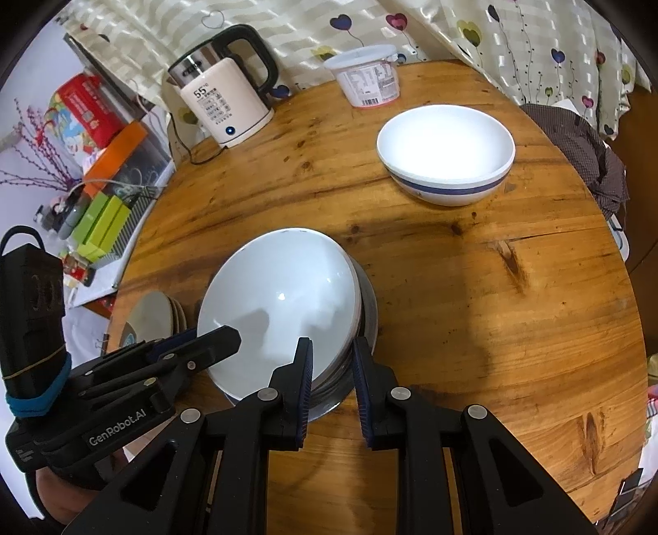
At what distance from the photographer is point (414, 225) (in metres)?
0.20

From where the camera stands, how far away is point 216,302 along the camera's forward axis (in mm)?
172

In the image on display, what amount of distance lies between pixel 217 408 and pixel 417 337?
0.607 ft

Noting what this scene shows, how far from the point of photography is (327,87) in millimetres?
443

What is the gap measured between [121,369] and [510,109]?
512 mm

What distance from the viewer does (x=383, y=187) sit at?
0.777 feet

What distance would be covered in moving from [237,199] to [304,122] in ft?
0.62

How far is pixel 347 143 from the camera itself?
0.30m

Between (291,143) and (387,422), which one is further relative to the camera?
(291,143)

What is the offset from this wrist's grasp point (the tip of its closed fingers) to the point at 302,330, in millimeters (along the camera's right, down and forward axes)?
(-19, -1, 44)

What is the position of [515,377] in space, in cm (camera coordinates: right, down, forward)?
(12.1, 6.4, 12.2)

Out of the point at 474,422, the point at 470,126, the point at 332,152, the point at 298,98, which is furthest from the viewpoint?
the point at 298,98

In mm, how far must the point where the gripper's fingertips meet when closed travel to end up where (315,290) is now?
53

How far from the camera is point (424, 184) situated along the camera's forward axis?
0.15m

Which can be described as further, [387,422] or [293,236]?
[293,236]

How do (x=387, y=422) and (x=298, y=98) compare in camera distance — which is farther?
(x=298, y=98)

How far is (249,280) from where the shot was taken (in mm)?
181

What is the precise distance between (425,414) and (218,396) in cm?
20.1

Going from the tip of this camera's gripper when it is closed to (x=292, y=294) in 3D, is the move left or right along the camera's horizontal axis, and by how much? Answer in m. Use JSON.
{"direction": "left", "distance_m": 0.027}

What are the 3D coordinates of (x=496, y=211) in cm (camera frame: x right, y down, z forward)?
(14.4, -5.8, 17.7)

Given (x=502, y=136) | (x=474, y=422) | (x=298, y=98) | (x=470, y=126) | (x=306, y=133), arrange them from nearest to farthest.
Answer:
(x=474, y=422), (x=502, y=136), (x=470, y=126), (x=306, y=133), (x=298, y=98)

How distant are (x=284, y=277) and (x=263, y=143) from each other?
330mm

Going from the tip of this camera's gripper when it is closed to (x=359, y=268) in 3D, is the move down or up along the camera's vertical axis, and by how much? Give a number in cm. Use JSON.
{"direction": "up", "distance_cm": 4.3}

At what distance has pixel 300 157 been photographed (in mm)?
320

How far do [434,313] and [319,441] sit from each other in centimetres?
12.3

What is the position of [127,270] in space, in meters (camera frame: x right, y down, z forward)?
(-0.435, -0.019, 0.418)

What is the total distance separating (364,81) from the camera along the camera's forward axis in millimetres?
279
